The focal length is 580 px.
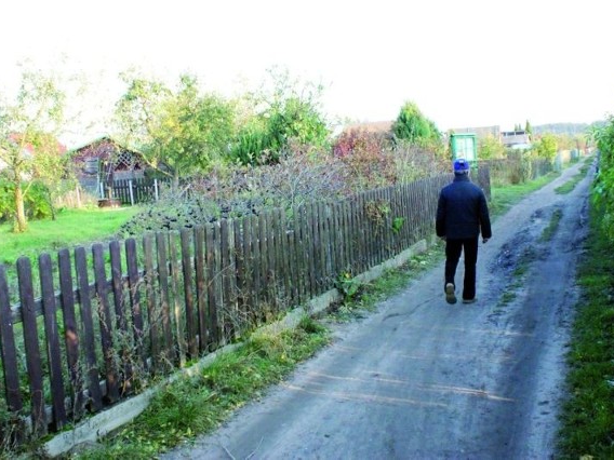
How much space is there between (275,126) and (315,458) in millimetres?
12648

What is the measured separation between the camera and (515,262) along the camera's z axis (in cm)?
996

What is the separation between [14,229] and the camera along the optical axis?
19416 millimetres

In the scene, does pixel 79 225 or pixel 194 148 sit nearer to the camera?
pixel 79 225

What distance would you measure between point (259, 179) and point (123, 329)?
4738mm

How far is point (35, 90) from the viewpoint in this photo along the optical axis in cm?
2129

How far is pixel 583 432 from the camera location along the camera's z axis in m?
3.78

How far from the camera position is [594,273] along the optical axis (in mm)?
8159

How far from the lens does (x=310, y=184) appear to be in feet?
29.5

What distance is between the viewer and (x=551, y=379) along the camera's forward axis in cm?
481

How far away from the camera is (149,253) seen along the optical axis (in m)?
4.91

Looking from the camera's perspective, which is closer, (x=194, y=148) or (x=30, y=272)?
(x=30, y=272)

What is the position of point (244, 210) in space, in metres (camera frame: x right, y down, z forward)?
(-0.86, -0.28, 8.07)

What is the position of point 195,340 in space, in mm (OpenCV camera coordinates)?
(-1033, 1024, 5385)

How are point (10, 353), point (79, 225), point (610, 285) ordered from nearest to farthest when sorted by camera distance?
point (10, 353) → point (610, 285) → point (79, 225)

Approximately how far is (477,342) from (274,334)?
2087 millimetres

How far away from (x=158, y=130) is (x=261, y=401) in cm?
2838

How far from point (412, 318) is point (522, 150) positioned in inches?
1368

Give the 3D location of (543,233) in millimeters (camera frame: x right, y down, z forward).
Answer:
(5328, 85, 13014)

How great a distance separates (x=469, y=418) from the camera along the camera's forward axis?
168 inches

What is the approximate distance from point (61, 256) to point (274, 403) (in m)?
2.05

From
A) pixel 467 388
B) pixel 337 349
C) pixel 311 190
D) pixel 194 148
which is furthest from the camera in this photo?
pixel 194 148

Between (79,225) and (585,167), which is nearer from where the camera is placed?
(79,225)
